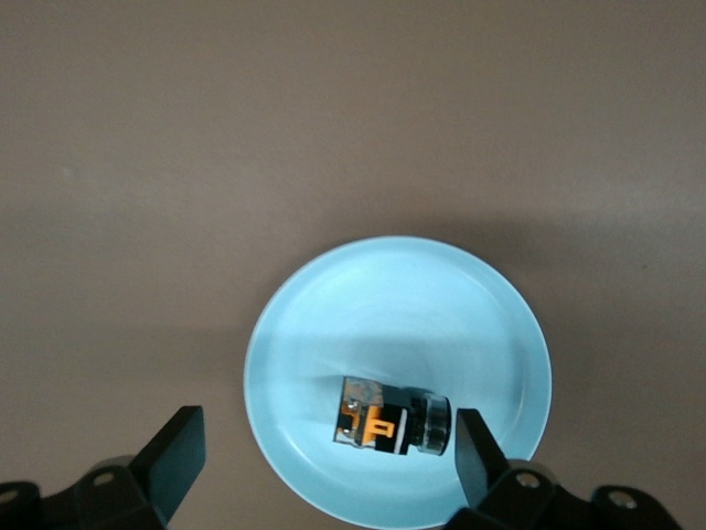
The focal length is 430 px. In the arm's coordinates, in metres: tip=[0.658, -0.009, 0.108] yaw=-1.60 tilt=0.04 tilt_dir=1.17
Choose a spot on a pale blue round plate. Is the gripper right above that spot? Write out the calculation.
Pale blue round plate: at (331, 331)
Going straight down, the gripper lands at: (346, 354)
Offset right in the image ≈ -0.009 m
Offset up in the image ≈ 0.015 m
Image right, in the arm's axes = (cos(yaw), sin(yaw)) = (cos(-1.60), sin(-1.60)) = (-0.029, -1.000)
Image up, in the arm's axes = (-sin(yaw), cos(yaw)) = (1.000, -0.029)
Move = offset right × image right + offset up × image up = -0.009 × (-0.029, -1.000) + 0.015 × (1.000, -0.029) = (0.015, 0.009) m
New position = tip + move = (0.658, -0.009) + (0.015, 0.009) = (0.673, 0.000) m
Distance to move = √(0.015² + 0.009²) = 0.017 m
Lined up (within 0.02 m)? 0.017 < 0.02, so yes
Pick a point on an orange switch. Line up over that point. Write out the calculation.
Orange switch: at (392, 417)
Going straight down, the gripper lands at: (346, 354)
Offset right in the image ≈ 0.027 m
Offset up in the image ≈ -0.029 m
Image right, in the arm's axes = (cos(yaw), sin(yaw)) = (cos(-1.60), sin(-1.60)) = (-0.029, -1.000)
Image up, in the arm's axes = (-sin(yaw), cos(yaw)) = (1.000, -0.029)
Move = offset right × image right + offset up × image up = 0.027 × (-0.029, -1.000) + (-0.029) × (1.000, -0.029) = (-0.030, -0.026) m
New position = tip + move = (0.658, -0.009) + (-0.030, -0.026) = (0.628, -0.035) m
Distance to move = √((-0.030)² + (-0.026)²) = 0.040 m
Lined up to begin with (within 0.02 m)? 0.040 ≥ 0.02, so no
